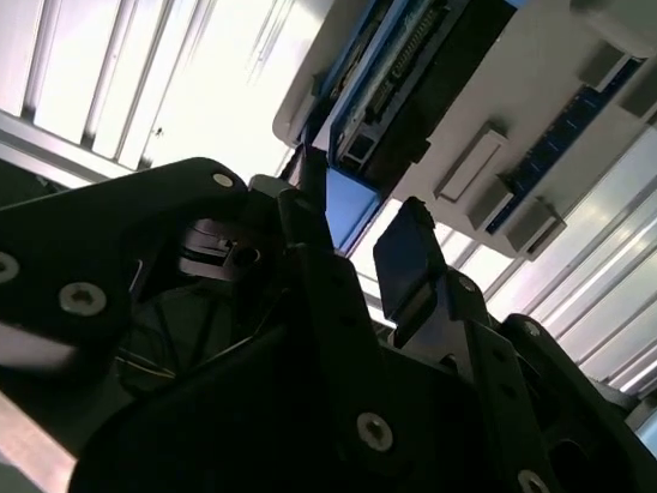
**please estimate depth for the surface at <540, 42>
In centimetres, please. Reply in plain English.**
It's 26.9 cm away.

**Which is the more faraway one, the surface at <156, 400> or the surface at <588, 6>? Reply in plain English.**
The surface at <588, 6> is more distant.

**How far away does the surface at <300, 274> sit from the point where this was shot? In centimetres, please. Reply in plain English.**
Close to 9.1 cm.

